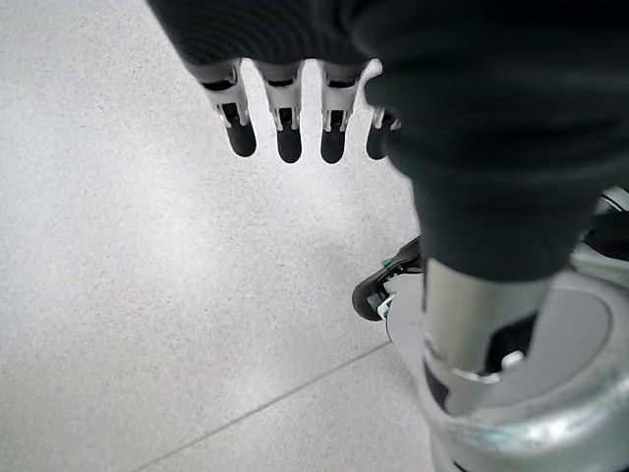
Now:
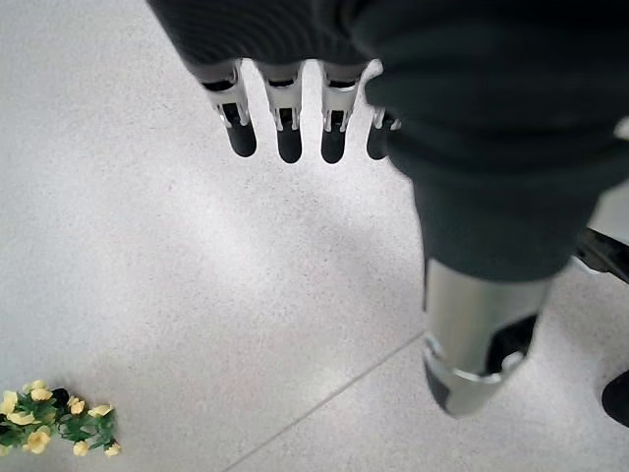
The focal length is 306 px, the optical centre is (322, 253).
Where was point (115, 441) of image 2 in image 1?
out of view
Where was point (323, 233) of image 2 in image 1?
[233, 272]
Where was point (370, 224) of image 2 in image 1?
[278, 273]
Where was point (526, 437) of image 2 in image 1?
out of view
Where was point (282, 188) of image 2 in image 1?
[202, 219]
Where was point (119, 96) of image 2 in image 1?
[54, 85]
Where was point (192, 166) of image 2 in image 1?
[114, 175]
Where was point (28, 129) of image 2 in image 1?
out of view
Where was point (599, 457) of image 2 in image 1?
out of view
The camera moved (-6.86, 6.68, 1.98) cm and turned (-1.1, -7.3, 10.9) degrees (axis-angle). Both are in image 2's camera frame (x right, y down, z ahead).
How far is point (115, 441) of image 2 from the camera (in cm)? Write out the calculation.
In image 1: out of view, so can't triangulate
Depth by eye ≈ 49.3 cm
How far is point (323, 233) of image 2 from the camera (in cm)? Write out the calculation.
In image 1: (233, 272)
Lens distortion: small
Without the rotation = (233, 272) rotated by (1.1, 7.3, -10.9) degrees = (278, 278)
Shift in x = 278 - 323 = -45 px
Pixels from centre = 278 - 322 = -44 px
Depth = (focal length * move right - pixels from centre * move ahead) / shift = (306 * (-6.86) - (-44) * 1.98) / (-45) = (-2099.16 - (-87.12)) / (-45) = -2012.04 / (-45) = 44.7 cm
